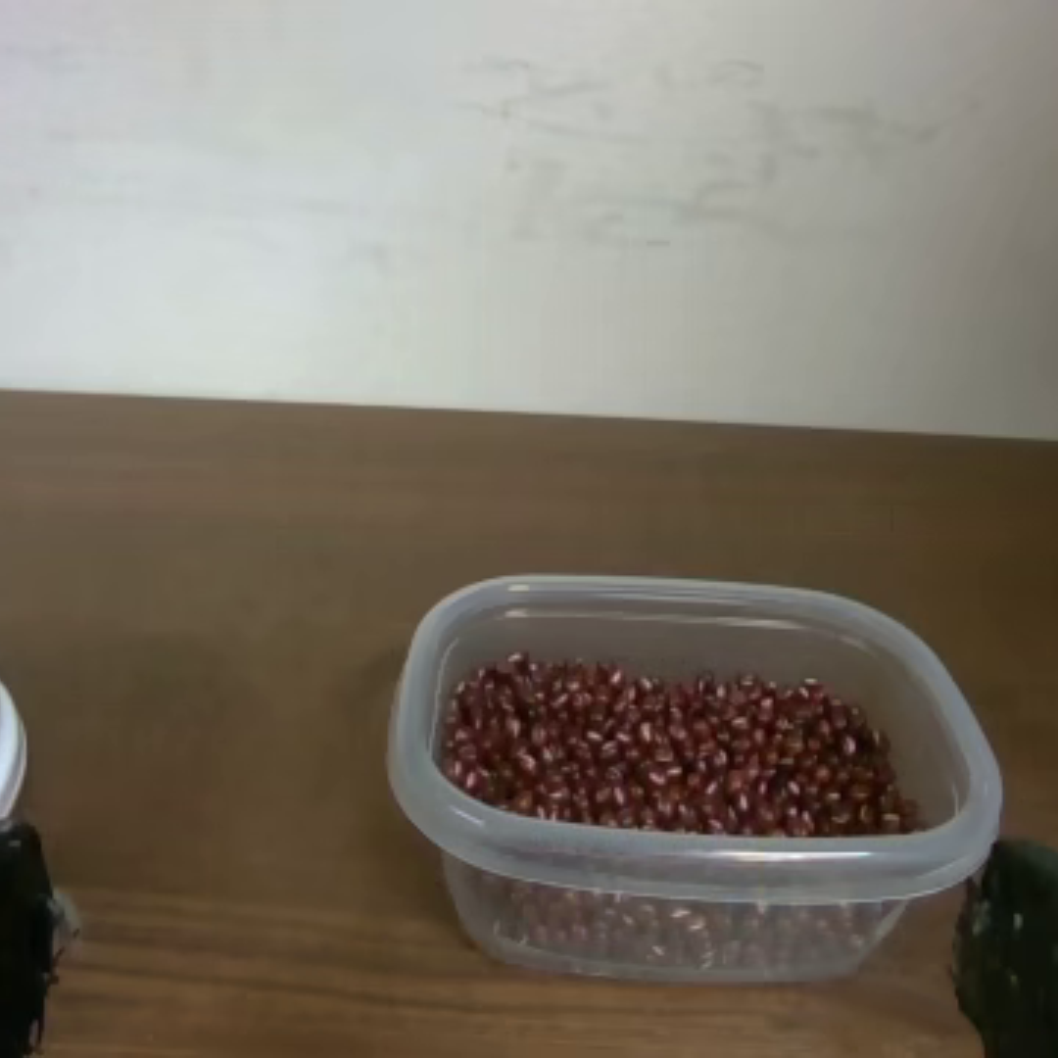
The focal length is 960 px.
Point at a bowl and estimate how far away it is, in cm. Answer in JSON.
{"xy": [642, 906], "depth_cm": 23.9}
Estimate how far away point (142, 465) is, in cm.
53.6
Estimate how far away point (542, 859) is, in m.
0.224
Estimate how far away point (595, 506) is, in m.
0.515
